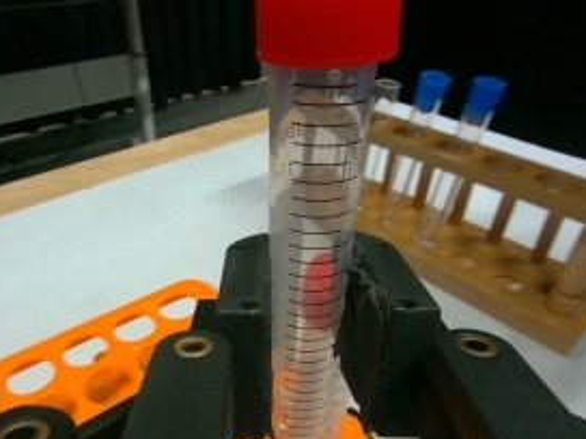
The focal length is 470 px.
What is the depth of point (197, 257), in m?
0.330
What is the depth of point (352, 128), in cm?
6.4
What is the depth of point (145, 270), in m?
0.317
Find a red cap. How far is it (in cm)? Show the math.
Location: (315, 33)
Endpoints: (257, 34), (399, 34)
Apparent span = 399 - 257 = 142 px
Actual span ≈ 1.8 cm
Distance from the camera = focal length × actual span / apparent span = 470 × 1.8 / 142 = 6.0 cm
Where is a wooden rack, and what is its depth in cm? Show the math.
Location: (543, 295)
Endpoints: (470, 302), (519, 157)
Apparent span = √((519 - 470)² + (302 - 157)²) = 153 px
Actual span ≈ 9.0 cm
Distance from the camera = focal length × actual span / apparent span = 470 × 9.0 / 153 = 27.6 cm
